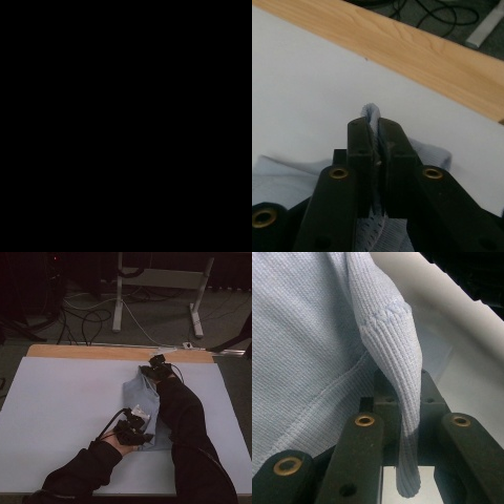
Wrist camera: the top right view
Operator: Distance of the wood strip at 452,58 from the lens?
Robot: 260 millimeters
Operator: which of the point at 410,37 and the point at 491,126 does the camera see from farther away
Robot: the point at 410,37
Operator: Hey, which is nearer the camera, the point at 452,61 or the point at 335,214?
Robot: the point at 335,214
